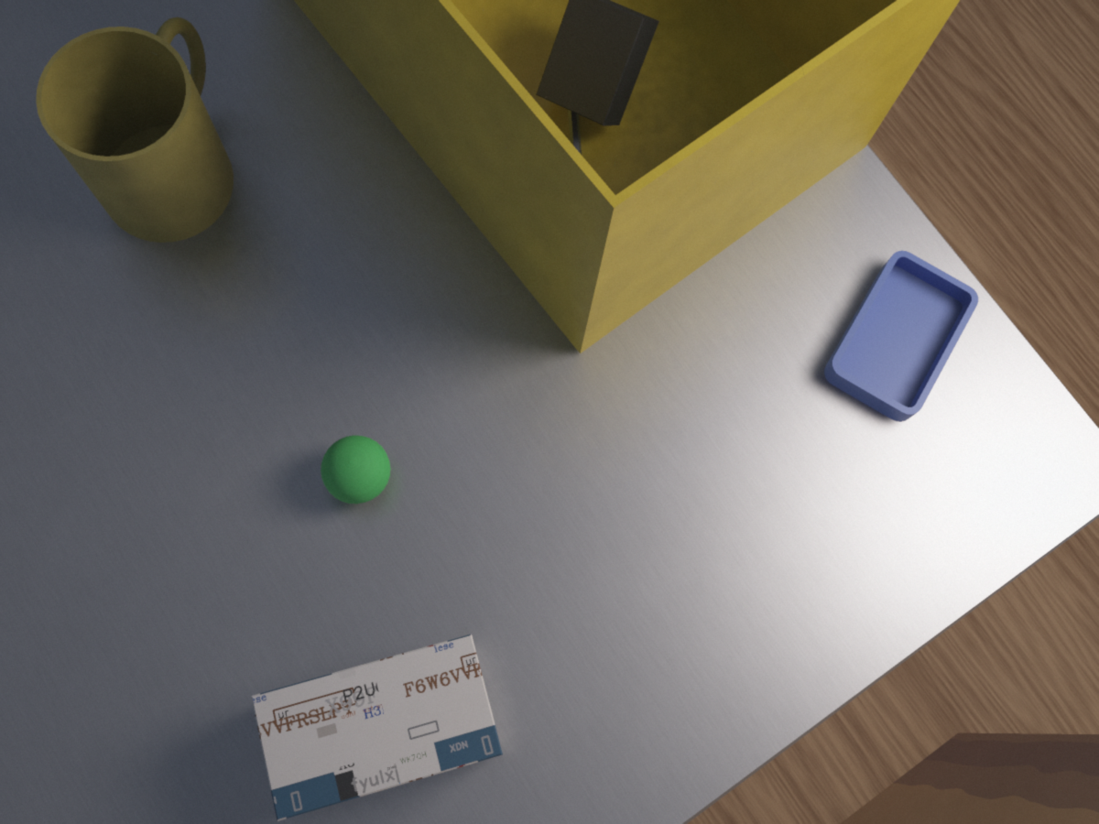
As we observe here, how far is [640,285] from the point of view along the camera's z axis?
707 mm

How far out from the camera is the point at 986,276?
4.943 feet

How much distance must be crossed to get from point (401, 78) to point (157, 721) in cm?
42.2

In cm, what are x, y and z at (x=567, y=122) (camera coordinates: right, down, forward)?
(1.3, -20.5, 79.7)

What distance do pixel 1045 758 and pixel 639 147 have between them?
2.317 feet

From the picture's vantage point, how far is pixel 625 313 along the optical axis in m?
0.743

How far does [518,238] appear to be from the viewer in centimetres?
70.9

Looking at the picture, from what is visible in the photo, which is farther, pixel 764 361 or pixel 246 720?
pixel 764 361

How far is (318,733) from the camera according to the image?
0.615m

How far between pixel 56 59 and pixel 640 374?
407 millimetres

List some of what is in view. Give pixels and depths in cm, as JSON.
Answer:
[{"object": "mug", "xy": [128, 113], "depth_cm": 75.6}, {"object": "box", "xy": [375, 726], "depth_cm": 61.7}]

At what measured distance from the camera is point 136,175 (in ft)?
2.205

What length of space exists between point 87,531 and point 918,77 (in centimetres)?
131.1

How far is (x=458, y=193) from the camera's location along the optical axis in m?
0.764

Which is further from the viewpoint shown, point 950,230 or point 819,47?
point 950,230

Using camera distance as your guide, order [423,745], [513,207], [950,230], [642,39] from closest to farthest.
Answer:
[423,745]
[513,207]
[642,39]
[950,230]

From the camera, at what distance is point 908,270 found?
776 mm

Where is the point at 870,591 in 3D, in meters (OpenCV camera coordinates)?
(0.205, 0.115, 0.721)
